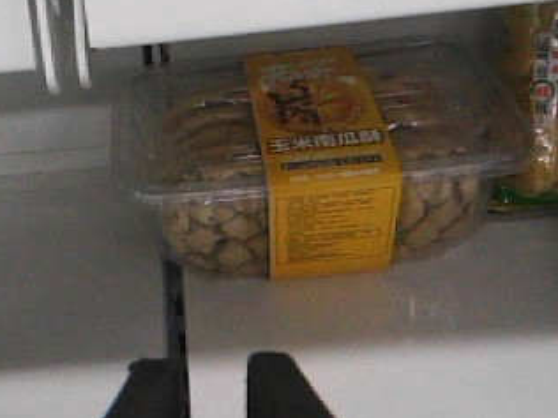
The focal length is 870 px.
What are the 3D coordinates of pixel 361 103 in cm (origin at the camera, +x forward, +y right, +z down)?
(52.5, 4.9, -6.3)

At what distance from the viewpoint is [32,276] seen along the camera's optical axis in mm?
555

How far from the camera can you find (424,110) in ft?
1.72

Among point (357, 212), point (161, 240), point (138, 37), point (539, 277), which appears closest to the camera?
point (138, 37)

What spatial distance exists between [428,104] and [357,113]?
0.150 ft

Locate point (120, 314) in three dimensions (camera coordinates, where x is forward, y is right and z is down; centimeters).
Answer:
(52.6, -9.6, 6.5)

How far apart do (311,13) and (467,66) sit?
1.305ft

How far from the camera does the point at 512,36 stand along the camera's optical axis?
0.56 m

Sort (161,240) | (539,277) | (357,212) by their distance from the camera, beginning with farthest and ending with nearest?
(161,240)
(539,277)
(357,212)

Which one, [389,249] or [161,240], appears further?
[161,240]

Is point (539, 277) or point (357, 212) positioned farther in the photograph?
point (539, 277)

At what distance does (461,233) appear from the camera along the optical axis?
0.55 metres

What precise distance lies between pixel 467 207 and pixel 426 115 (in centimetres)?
5.9

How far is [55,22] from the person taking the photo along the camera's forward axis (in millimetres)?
200

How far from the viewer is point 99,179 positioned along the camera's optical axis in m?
0.64

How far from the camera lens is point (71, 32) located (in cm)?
20.2

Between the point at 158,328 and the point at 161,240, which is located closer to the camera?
the point at 158,328

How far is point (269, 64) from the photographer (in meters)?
0.57

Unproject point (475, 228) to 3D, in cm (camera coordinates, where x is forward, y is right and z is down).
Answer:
(55.1, 12.1, 1.2)

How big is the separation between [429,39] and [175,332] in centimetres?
26.3

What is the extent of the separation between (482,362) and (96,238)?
0.858 feet

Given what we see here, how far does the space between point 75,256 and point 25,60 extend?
382 mm

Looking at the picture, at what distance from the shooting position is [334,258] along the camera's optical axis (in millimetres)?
521
